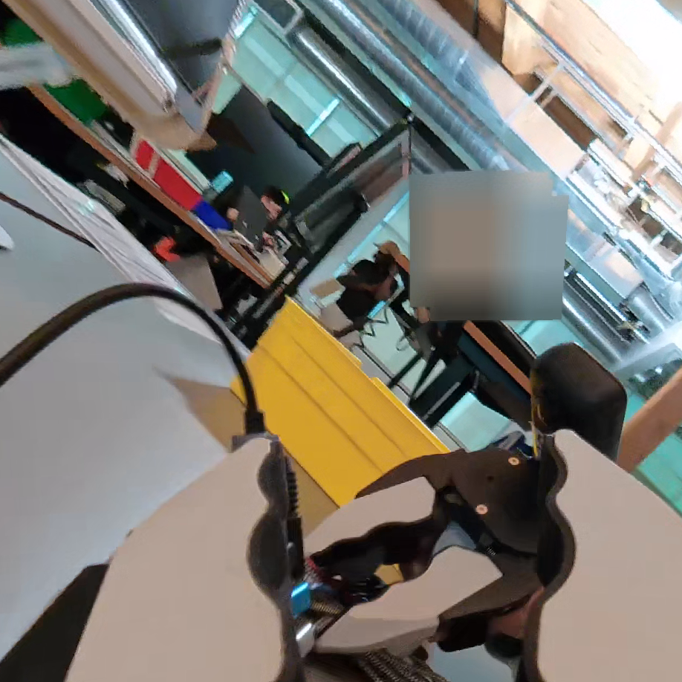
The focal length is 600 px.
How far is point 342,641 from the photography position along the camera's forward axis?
0.238m

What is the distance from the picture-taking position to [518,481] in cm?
30.3

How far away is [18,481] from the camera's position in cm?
22.5

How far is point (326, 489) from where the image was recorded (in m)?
0.534

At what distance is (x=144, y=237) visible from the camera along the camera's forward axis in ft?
11.247

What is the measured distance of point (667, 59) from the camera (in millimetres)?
2816
